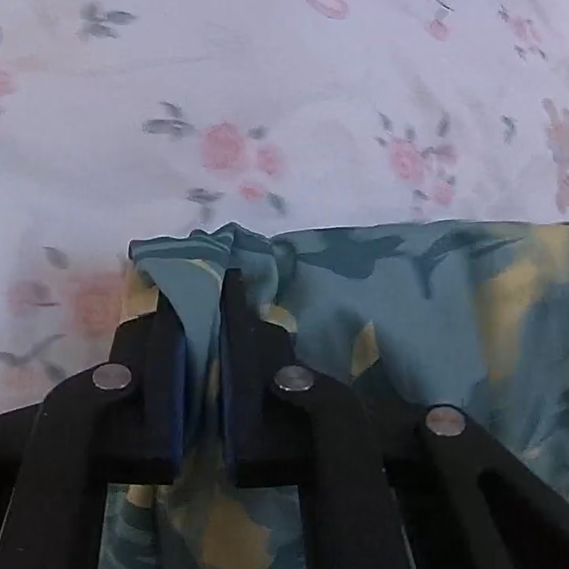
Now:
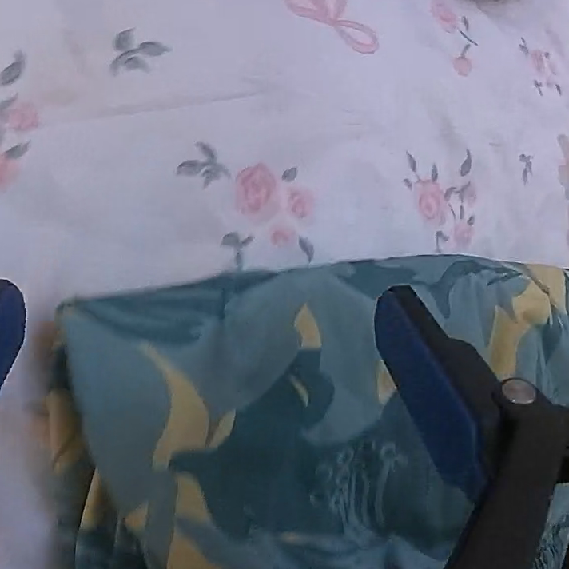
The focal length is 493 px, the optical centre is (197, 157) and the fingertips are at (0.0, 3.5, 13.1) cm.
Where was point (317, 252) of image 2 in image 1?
[289, 208]
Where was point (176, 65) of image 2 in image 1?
[144, 32]
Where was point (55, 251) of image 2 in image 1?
[26, 206]
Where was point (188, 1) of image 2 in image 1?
out of view
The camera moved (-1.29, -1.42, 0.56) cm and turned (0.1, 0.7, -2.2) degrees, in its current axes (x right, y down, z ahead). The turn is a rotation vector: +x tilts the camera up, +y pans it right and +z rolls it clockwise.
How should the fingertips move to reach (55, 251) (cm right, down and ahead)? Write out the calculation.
Match in image 1: (26, 206)
Lens distortion: small
Corrected for the turn = (26, 206) rotated by (-0.1, -0.7, 2.2) degrees = (17, 200)
Shift in y = 200 - 251 = -51 px
Pixels from centre = 200 - 157 = 43 px
Depth = (focal length * move down - pixels from centre * move ahead) / shift = (493 * (-1.42) - 43 * 0.56) / (-51) = (-700.06 - 24.08) / (-51) = -724.14 / (-51) = 14.2 cm
Right of the camera ~ -4.3 cm
Down from the camera ~ 2.8 cm
Offset = (right, down, depth) - fingertips = (-4.3, 2.8, 14.2) - (0.0, 3.5, 13.1) = (-4.3, -0.7, 1.1) cm
Would the fingertips close on that exact spot? maybe
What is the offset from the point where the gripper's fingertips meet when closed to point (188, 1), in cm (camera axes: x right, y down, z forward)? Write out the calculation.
Match in image 1: out of view, so can't triangulate
Depth ~ 18.2 cm
Right of the camera ~ -0.3 cm
Down from the camera ~ -6.0 cm
Offset = (right, down, depth) - fingertips = (-0.3, -6.0, 18.2) - (0.0, 3.5, 13.1) = (-0.3, -9.5, 5.1) cm
Would the fingertips close on that exact spot? no
